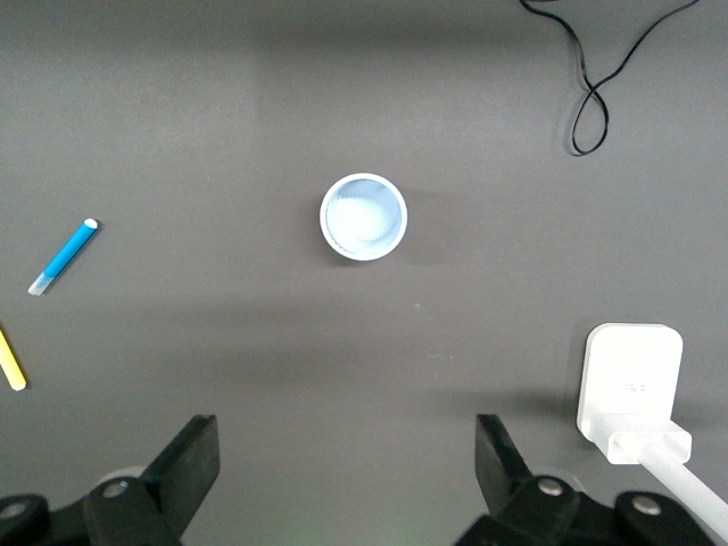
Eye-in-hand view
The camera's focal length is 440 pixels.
Question: distance camera the spot at pixel column 342, row 520
No need to be exact. Reply in plain English.
Answer: Somewhere near 656mm.

Question: The spot at pixel column 446, row 514 and the spot at pixel column 129, row 217: distance? No need to be exact. Reply in plain English.
Answer: roughly 611mm

Question: i need the depth for the spot at pixel column 446, row 514
No need to be exact. Reply in plain English.
Answer: The camera is 650mm from the spot at pixel column 446, row 514.

Question: does the camera sit more than 1000mm from the spot at pixel column 31, row 84
(Y/N)
Answer: N

Question: Give me the depth of the spot at pixel column 669, row 367. No need to be exact. Reply in plain English.
Answer: The camera is 573mm from the spot at pixel column 669, row 367.

